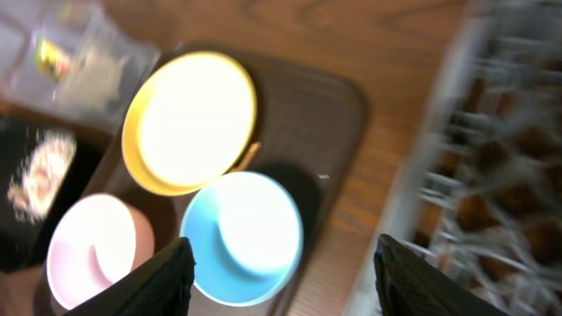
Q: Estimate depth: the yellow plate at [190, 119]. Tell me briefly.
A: Approximately 0.374 meters.
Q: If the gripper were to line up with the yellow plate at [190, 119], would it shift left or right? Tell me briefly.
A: I'd say left.
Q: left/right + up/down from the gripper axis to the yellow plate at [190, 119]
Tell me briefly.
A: Shift 0.118 meters to the left and 0.040 meters down.
